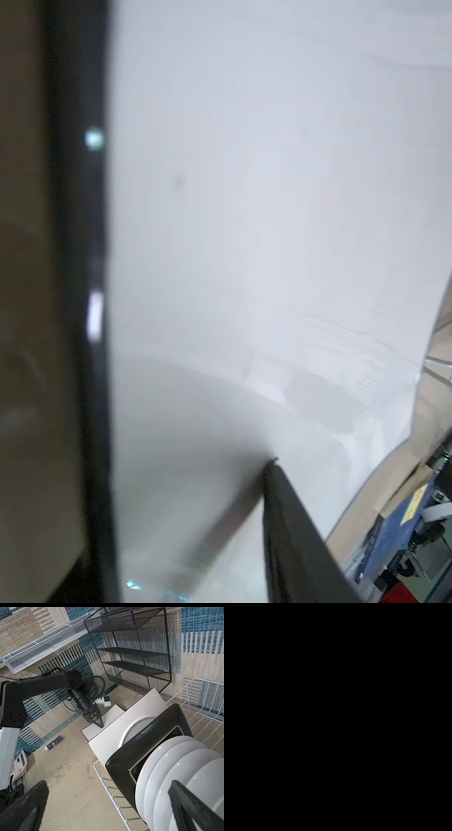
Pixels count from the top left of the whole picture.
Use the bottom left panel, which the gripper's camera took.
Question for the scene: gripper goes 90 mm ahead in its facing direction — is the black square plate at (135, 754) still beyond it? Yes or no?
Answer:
Yes.
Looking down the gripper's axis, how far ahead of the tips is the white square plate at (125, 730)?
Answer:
About 18.0 cm.
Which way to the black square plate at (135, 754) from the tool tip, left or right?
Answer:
Right.
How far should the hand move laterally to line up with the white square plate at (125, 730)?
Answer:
4.0 cm to the right.
